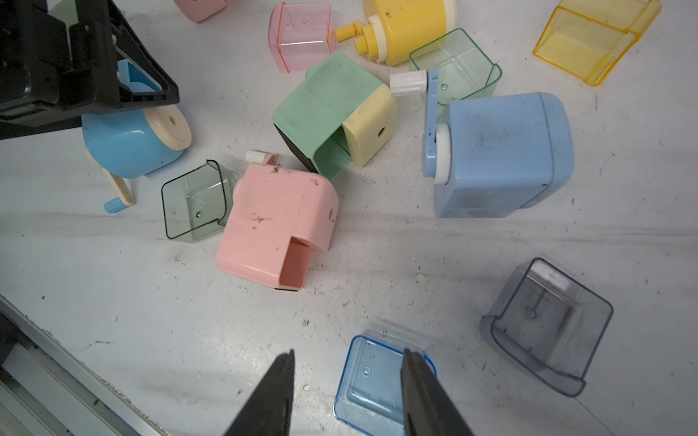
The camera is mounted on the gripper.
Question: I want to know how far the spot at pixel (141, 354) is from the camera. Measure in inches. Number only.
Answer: 9.1

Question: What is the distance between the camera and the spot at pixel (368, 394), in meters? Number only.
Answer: 0.201

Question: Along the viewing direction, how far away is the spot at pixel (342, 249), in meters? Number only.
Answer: 0.228

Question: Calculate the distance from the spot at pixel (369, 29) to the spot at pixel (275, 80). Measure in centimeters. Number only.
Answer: 10.6

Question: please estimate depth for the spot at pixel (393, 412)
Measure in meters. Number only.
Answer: 0.196

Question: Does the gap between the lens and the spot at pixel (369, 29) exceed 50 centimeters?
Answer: No

